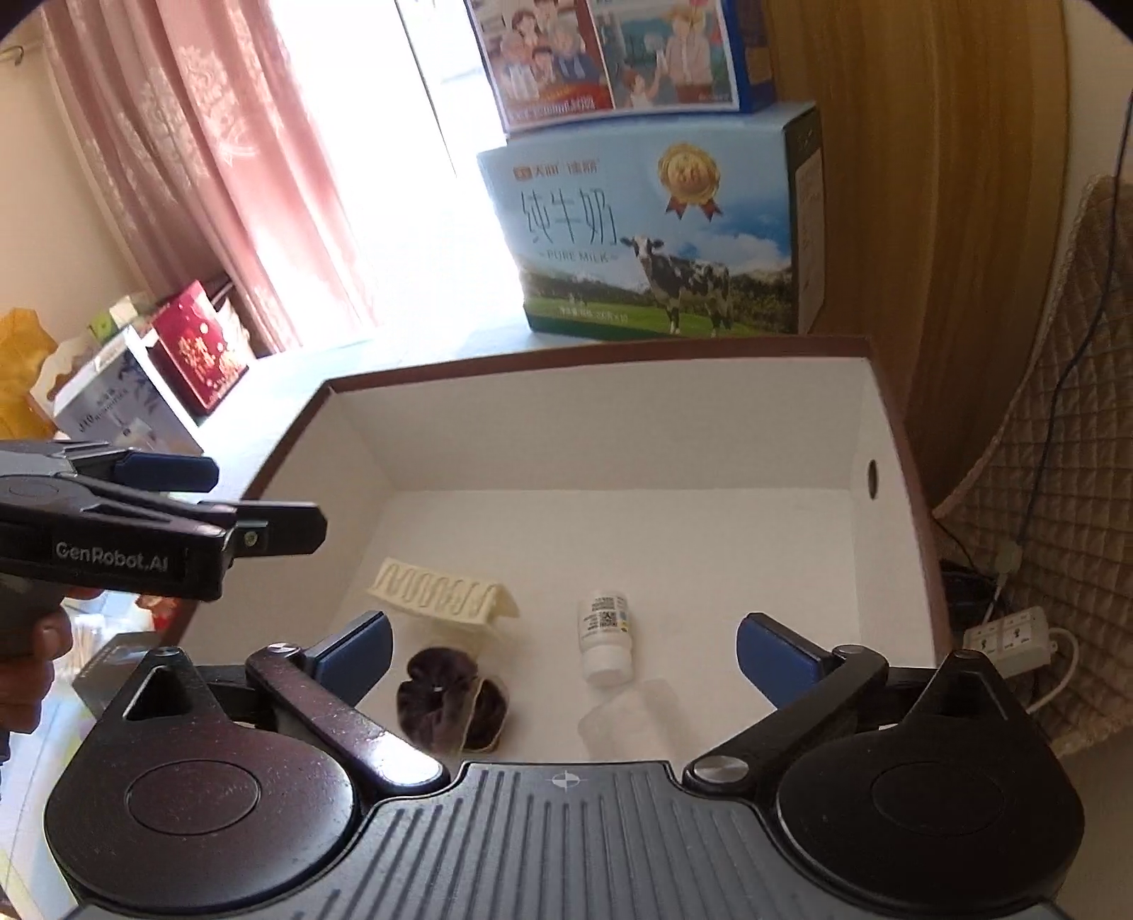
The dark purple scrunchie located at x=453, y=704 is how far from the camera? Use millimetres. 247 millimetres
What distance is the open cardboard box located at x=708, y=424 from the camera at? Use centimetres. 29.6 centimetres
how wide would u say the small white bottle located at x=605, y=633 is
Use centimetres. 2.7 centimetres
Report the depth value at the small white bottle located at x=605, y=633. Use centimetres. 26.9 centimetres
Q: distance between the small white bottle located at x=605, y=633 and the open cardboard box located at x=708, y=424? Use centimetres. 13.1 centimetres
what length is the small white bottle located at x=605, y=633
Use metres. 0.050 metres
